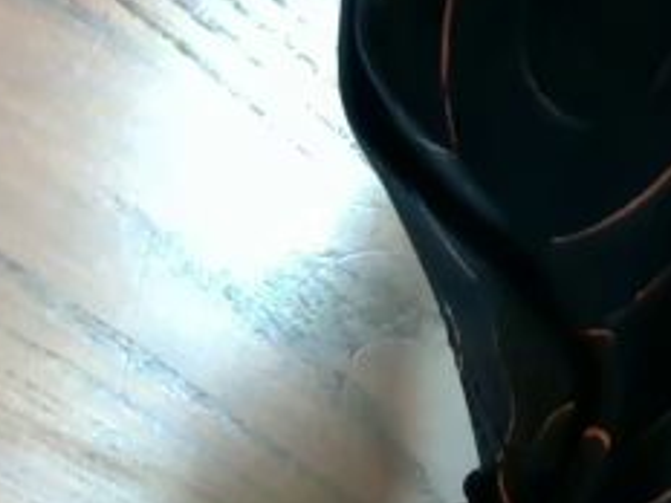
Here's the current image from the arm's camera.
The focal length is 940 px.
<question>What's the depth to the point at x=461, y=10?
a. 8 centimeters
b. 17 centimeters</question>
<answer>b.</answer>
<question>How far back from the lens is the point at x=603, y=119?
a. 8 centimeters
b. 17 centimeters
c. 35 centimeters</question>
<answer>b.</answer>
<question>Out of the point at x=649, y=108 and the point at x=93, y=143, which is closer in?
a. the point at x=93, y=143
b. the point at x=649, y=108</question>
<answer>b.</answer>
<question>What's the camera's distance to the point at x=102, y=7?
a. 19 centimeters
b. 11 centimeters
c. 6 centimeters
d. 4 centimeters</question>
<answer>a.</answer>
<question>Looking at this photo, what's the depth of the point at x=415, y=276?
a. 21 centimeters
b. 6 centimeters
c. 14 centimeters
d. 9 centimeters</question>
<answer>a.</answer>
<question>The point at x=218, y=7: more than 40 centimeters from the lens or not?
a. Yes
b. No</question>
<answer>b.</answer>
